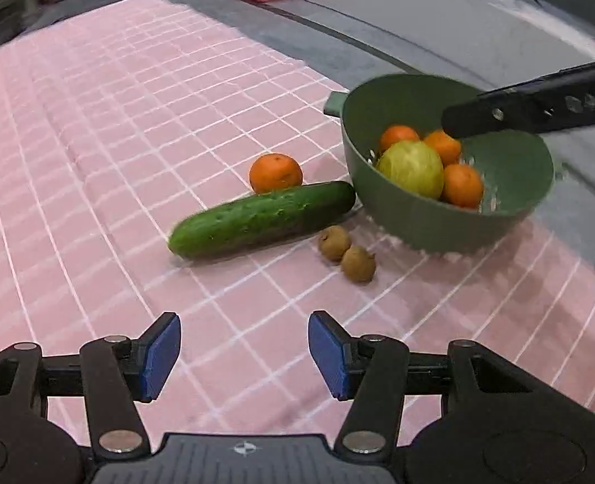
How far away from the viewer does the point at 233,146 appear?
42.0 cm

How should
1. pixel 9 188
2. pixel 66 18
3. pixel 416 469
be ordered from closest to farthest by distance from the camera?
pixel 416 469 < pixel 9 188 < pixel 66 18

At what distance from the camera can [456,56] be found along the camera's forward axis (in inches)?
55.90

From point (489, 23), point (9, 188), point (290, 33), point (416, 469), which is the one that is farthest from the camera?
point (290, 33)

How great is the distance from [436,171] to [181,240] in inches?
8.39

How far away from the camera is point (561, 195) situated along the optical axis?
1004 mm

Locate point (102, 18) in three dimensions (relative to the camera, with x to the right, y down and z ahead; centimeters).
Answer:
(-39.1, -46.5, 69.5)

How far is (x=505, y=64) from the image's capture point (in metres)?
1.275

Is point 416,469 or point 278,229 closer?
point 416,469

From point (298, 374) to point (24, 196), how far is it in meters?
0.329

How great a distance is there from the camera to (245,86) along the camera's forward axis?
0.501 metres

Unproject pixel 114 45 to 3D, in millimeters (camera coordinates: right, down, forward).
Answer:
(-303, -334, 595)

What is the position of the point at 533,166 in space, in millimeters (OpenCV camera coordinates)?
(223, -67, 337)

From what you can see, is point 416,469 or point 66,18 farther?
point 66,18

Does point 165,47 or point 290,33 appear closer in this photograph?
point 165,47

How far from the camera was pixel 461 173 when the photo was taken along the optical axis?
350 millimetres

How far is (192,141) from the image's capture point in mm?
423

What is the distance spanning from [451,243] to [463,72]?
1.369 meters

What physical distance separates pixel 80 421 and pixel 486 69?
1.608 meters

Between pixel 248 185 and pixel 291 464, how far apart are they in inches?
13.54

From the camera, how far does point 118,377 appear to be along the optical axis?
0.082 m

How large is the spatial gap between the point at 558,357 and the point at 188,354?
0.954ft

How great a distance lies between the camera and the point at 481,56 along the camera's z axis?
133.8 centimetres
